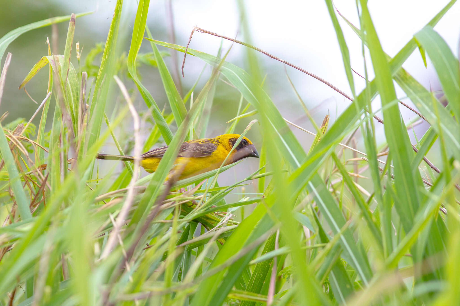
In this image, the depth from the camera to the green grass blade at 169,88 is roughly 38 cm.
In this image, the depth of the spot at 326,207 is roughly 25 cm.
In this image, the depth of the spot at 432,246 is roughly 23 cm.
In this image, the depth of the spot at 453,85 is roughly 23 cm.
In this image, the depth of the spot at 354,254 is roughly 23 cm.
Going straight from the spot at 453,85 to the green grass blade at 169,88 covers 24 cm.
